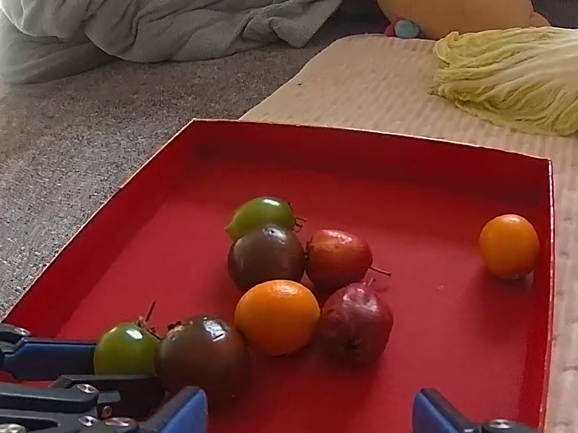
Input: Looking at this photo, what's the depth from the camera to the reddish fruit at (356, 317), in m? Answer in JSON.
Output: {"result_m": 0.21}
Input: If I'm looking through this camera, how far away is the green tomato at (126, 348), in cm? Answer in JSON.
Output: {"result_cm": 21}
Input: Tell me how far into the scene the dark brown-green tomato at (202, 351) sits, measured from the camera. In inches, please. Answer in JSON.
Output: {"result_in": 8}
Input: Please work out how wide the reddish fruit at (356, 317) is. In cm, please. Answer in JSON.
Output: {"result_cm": 3}
